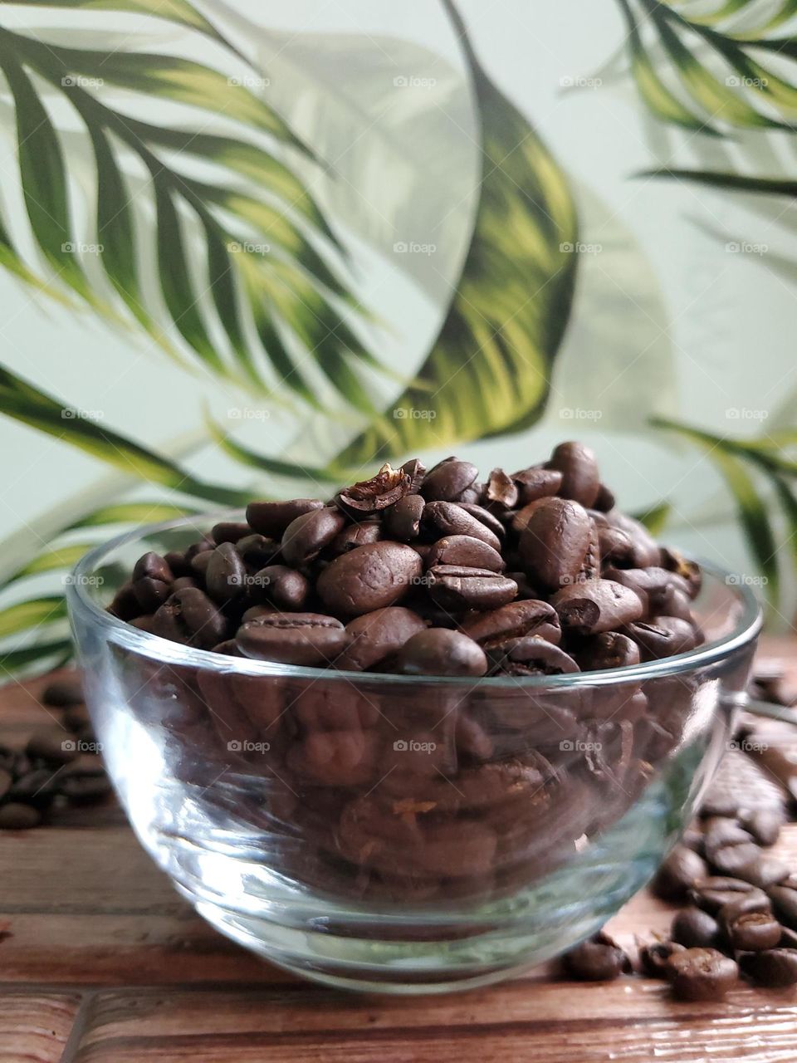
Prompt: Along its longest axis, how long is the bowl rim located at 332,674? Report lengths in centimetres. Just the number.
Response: 7.1

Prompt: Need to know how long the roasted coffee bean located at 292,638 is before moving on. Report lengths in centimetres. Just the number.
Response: 1.1

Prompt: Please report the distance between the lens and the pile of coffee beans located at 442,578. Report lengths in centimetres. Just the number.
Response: 15.1

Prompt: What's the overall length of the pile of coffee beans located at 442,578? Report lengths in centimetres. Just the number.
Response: 6.5

